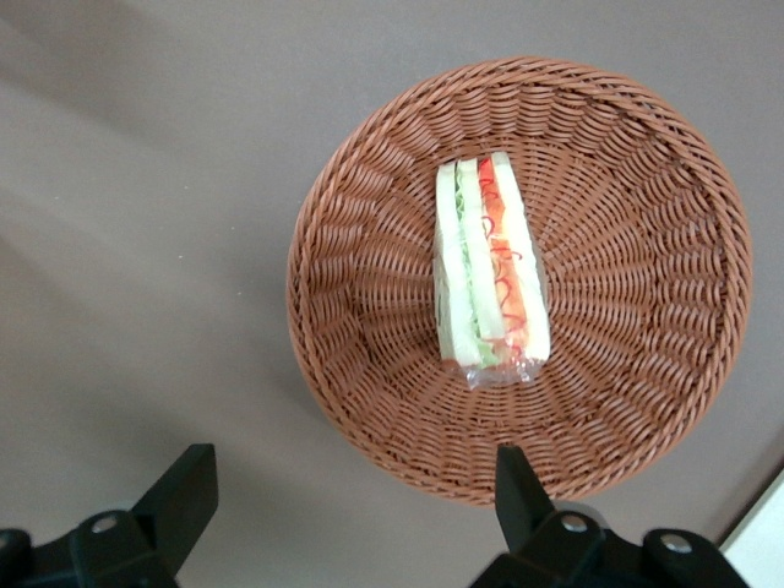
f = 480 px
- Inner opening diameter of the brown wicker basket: 273 millimeters
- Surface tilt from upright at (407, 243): 82°
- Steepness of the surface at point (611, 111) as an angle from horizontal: 67°
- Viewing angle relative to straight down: 10°
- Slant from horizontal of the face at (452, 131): 60°
